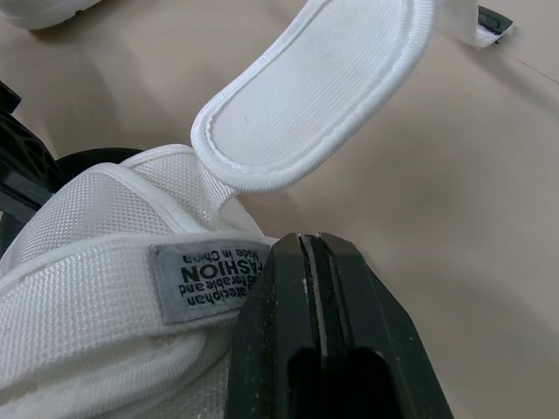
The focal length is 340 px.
Looking at this photo, what's the depth of the grey sewn label at 208,278 (mm)?
Answer:
76 mm
distance the grey sewn label at 208,278 and point 98,22
Measure in mm.
Answer:
234 mm
Which is the more faraway one, point 33,138 or point 182,329?
Answer:
point 33,138
How far from the camera would you say point 216,128 is (mm)?
Answer:
104 mm
What depth does the camera see point 358,261 at (mm)?
Answer:
73 mm
